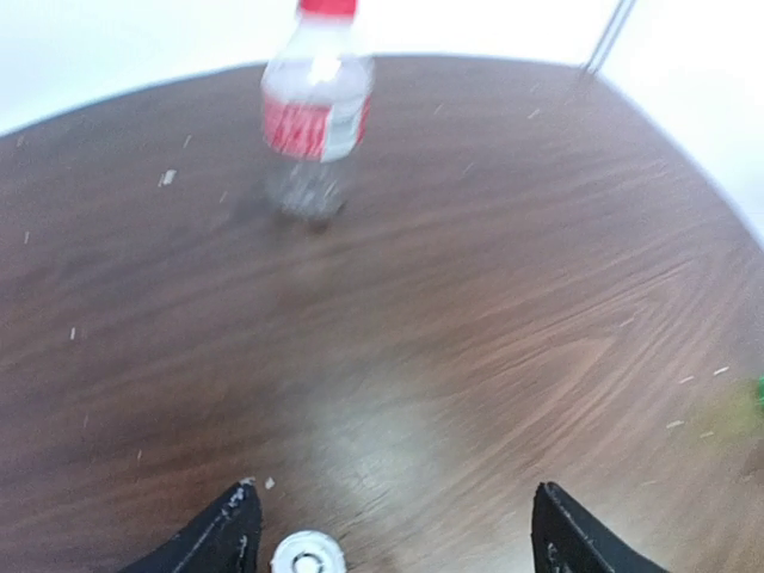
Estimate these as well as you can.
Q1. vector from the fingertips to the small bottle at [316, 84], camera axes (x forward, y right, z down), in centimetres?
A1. (8.8, -3.9, -16.1)

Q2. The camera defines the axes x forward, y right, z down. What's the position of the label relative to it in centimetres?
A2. (19.9, -4.9, -9.0)

